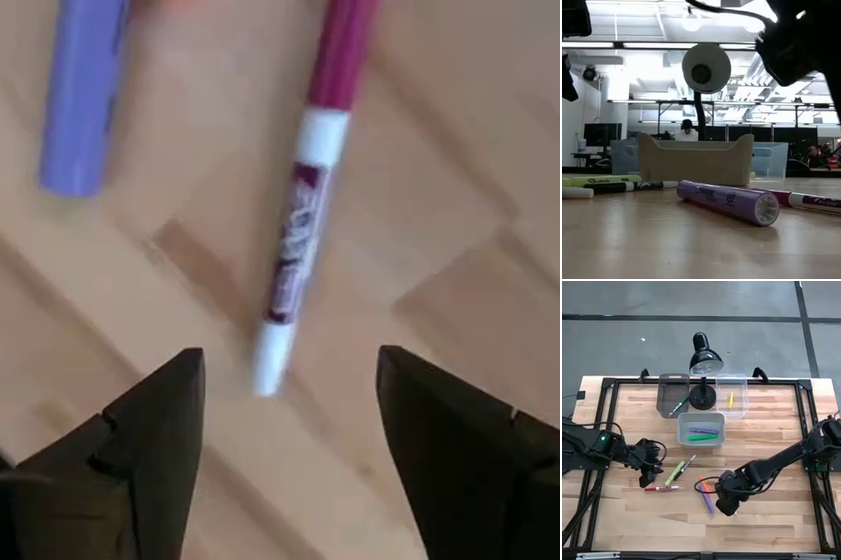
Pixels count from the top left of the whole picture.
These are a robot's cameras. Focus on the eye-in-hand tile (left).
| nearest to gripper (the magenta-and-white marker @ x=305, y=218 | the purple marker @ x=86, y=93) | the magenta-and-white marker |
